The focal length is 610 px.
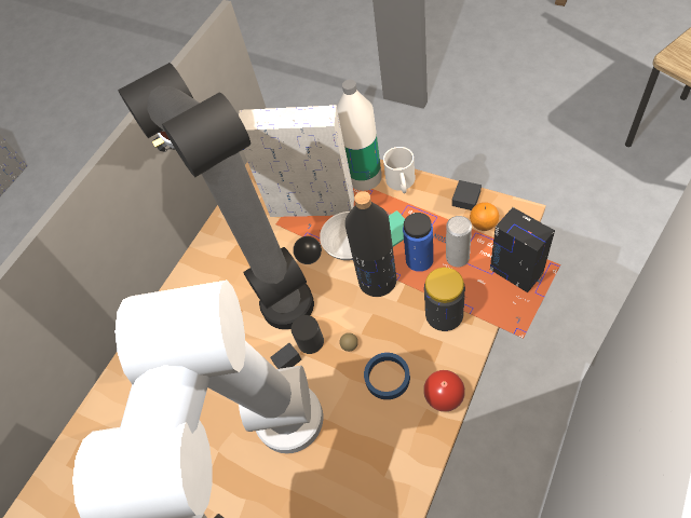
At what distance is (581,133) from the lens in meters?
2.72

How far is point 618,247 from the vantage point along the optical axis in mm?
2398

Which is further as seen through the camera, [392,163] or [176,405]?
[392,163]

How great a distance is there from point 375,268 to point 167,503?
0.72 meters

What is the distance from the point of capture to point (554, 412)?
82.70 inches

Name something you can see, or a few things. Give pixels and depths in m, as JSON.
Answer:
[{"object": "jar", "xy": [418, 242], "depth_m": 1.291}, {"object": "cylinder", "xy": [307, 334], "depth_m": 1.277}, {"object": "bottle", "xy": [371, 246], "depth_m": 1.204}]

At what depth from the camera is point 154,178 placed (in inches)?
52.39

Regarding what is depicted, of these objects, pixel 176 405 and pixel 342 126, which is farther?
pixel 342 126

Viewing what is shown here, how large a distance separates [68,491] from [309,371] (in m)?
0.54

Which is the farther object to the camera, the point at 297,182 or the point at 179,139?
the point at 297,182

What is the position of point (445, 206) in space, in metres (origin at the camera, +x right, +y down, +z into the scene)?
(0.242, -0.127, 1.487)

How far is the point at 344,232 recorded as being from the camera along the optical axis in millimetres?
1479

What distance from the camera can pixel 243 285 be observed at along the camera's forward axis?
1446 mm

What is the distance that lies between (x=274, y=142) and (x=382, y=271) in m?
0.36

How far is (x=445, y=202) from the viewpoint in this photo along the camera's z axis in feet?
4.90

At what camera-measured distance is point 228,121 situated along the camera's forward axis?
0.90 m

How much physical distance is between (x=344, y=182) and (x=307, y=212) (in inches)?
6.08

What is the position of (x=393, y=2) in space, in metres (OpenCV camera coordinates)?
(0.195, -1.040, 2.489)
